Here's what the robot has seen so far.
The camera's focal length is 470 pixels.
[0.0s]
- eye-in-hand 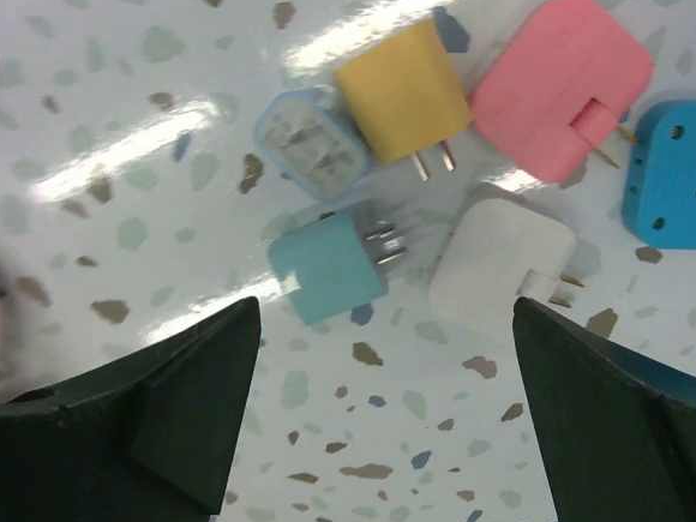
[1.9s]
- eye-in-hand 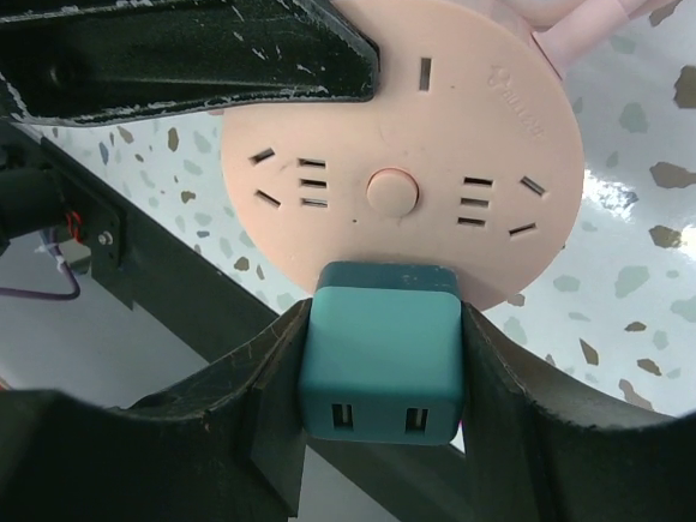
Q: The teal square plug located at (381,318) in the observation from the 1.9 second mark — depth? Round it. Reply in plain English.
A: The camera is 5 in from the teal square plug located at (381,318) in the observation from the 1.9 second mark.
